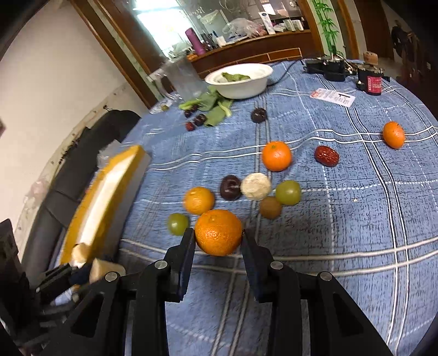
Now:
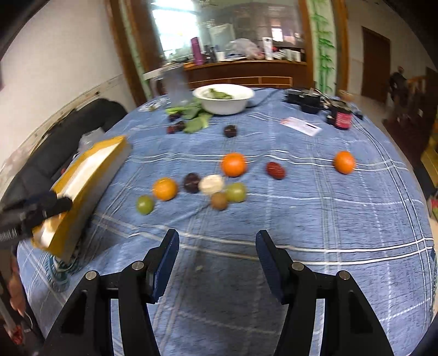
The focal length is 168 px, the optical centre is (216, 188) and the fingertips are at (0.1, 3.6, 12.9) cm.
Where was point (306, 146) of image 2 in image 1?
[348, 119]
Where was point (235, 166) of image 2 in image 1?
[279, 158]
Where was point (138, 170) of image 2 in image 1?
[163, 180]
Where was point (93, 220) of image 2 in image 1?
[122, 248]
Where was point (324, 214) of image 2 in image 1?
[389, 204]
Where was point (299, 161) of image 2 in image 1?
[348, 140]
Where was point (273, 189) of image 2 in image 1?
[328, 180]
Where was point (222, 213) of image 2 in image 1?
[276, 221]
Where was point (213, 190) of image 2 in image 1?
[259, 193]
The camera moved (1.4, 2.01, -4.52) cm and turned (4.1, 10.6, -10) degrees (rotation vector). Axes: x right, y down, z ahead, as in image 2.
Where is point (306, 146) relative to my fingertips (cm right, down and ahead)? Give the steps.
In image 1: (348, 119)
Lens distortion: too large to triangulate
Depth ≈ 26.3 cm
Right of the camera ≈ 16.1 cm
Down from the camera ≈ -7.6 cm
From the fingertips = (right, down, depth) - fingertips = (16.1, -7.6, 26.3) - (0.1, 3.6, 12.9) = (16.0, -11.2, 13.4) cm
If I closed now, would that point be between the fingertips? no
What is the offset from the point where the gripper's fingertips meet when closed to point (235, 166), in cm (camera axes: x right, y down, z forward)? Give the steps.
In image 1: (279, 158)
Lens distortion: too large to triangulate
Depth ≈ 22.6 cm
Right of the camera = (x - centre x) × depth / focal length = (235 - 216) × 22.6 / 168 = 2.6 cm
Down from the camera = (y - centre y) × depth / focal length = (166 - 188) × 22.6 / 168 = -3.0 cm
From the fingertips = (right, down, depth) - fingertips = (2.6, -3.0, 22.6) - (0.1, 3.6, 12.9) = (2.5, -6.6, 9.7) cm
If I closed now, would that point be between the fingertips? no
